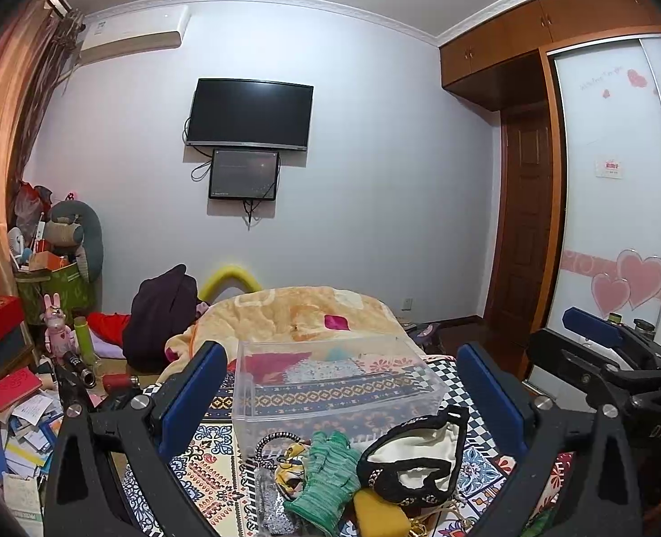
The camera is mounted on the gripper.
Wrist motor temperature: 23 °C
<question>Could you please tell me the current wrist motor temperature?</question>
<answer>The wrist motor temperature is 23 °C.</answer>
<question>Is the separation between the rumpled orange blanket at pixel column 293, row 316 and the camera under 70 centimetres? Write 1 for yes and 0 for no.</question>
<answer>0</answer>
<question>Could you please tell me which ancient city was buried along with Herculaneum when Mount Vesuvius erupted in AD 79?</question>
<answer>Pompeii</answer>
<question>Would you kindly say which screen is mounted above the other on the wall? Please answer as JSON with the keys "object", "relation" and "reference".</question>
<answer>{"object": "larger black screen", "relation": "above", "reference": "smaller black screen"}</answer>
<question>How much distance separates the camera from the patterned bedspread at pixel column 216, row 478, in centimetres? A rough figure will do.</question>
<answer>around 22 centimetres</answer>
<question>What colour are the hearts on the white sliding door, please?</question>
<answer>Pink</answer>
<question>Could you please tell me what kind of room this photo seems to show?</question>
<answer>A bedroom</answer>
